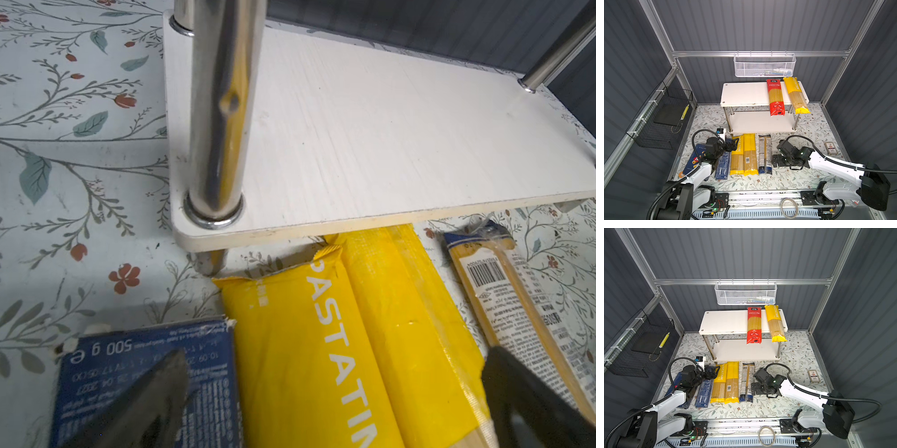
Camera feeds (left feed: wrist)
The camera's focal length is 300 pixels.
the narrow blue box at pixel column 148, row 356 distance from lens (cm)	13.9
the narrow blue box at pixel column 148, row 356 side relative to gripper (left/right)	left
the lettered yellow bag at pixel column 301, row 366 lateral offset (cm; positive means left)	1.9
axial distance tip to the plain yellow bag at pixel column 408, row 318 (cm)	8.5
sideways move to the plain yellow bag at pixel column 408, row 318 (cm; use signs: + is left)	-5.0
